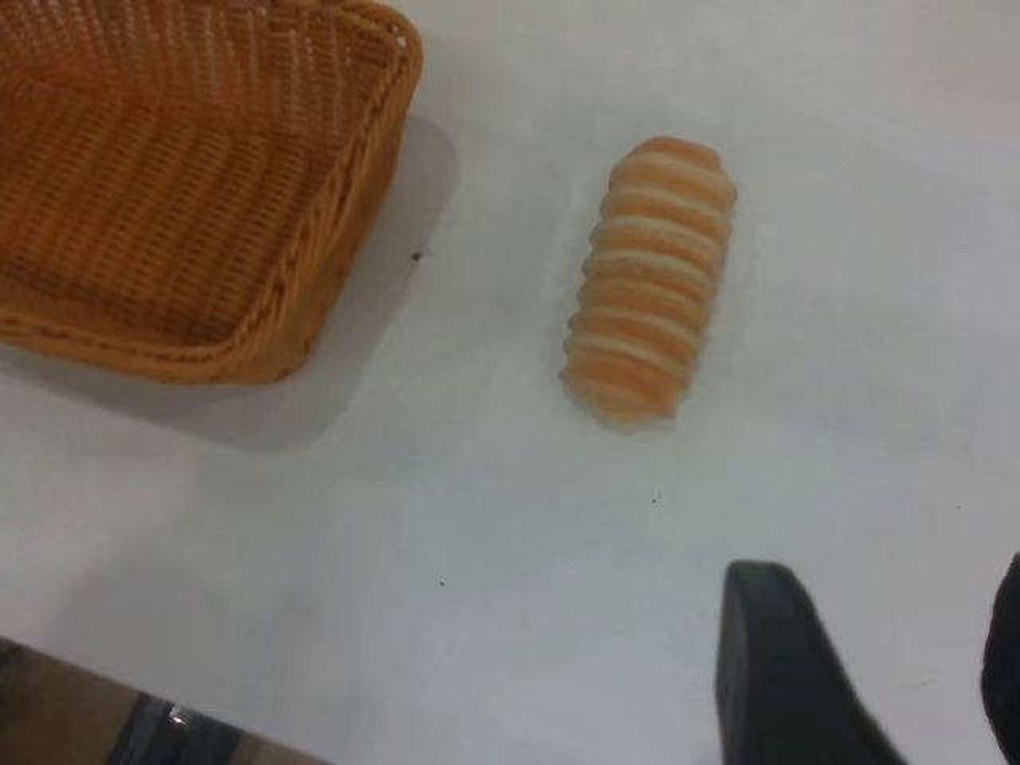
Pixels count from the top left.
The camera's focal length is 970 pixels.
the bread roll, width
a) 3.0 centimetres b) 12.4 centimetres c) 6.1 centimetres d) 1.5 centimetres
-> c)
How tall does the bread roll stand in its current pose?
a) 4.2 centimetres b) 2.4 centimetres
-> a)
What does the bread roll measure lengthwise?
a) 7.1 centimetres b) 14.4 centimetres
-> b)
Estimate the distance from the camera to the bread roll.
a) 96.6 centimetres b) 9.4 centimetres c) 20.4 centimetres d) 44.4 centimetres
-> d)
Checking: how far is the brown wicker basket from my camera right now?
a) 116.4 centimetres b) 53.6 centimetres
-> b)
